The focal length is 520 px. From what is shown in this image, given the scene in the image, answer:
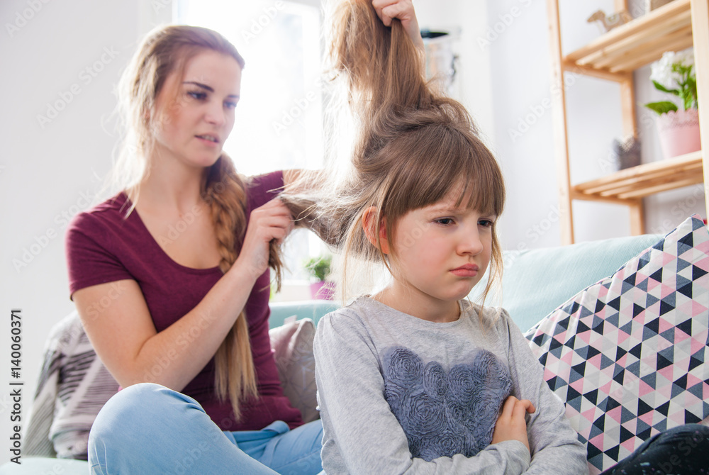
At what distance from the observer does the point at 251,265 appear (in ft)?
3.34

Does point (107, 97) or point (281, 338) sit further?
point (107, 97)

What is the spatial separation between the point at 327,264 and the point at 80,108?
1257 millimetres

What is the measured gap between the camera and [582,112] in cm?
229

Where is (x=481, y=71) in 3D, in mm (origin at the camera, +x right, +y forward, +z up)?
(695, 2867, 908)

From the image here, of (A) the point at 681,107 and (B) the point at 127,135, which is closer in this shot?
(B) the point at 127,135

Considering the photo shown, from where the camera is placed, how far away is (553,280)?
106 centimetres

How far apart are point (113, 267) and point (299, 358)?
51 centimetres

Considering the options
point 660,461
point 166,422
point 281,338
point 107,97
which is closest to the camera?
point 660,461

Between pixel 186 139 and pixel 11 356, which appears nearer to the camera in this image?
pixel 186 139

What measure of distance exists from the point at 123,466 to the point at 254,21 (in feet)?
8.43

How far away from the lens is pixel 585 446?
2.40 feet

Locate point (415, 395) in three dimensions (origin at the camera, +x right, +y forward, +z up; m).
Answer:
(0.08, 0.66, -0.20)

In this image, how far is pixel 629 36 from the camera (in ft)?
6.08

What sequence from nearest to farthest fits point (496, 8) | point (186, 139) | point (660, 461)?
point (660, 461) < point (186, 139) < point (496, 8)

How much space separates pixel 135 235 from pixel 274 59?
6.84 ft

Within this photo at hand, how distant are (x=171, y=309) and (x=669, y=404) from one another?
0.88m

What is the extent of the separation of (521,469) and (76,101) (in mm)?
2275

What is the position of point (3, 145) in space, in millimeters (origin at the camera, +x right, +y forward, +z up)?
(-1366, 2041, 357)

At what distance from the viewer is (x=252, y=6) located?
9.04ft

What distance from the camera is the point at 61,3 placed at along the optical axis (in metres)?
2.20

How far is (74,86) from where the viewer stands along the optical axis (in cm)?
221

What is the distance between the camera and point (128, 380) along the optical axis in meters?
0.99
